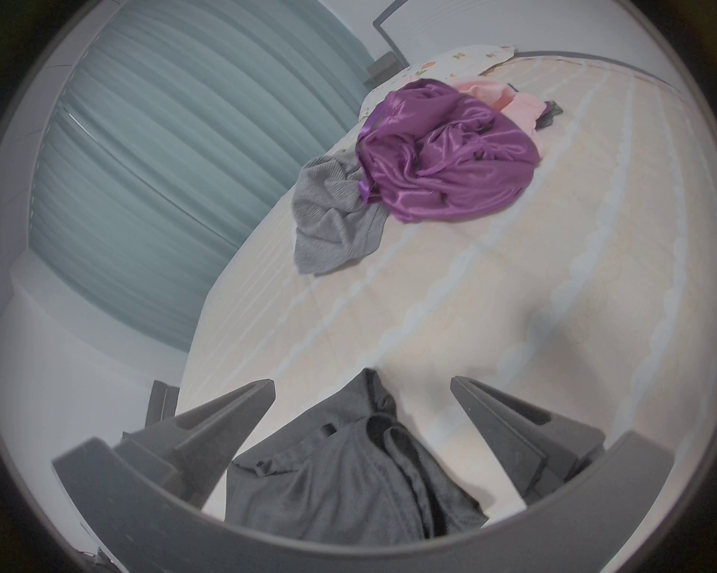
the spot at (431, 169) distance from viewpoint = 153 mm
depth separation the spot at (432, 125) to the spot at (203, 293) = 1320 mm
viewer distance to the spot at (266, 321) = 319 mm
the spot at (200, 245) vs the spot at (291, 461) depth delta = 1100 mm
the spot at (411, 313) depth (from camera) = 158 mm
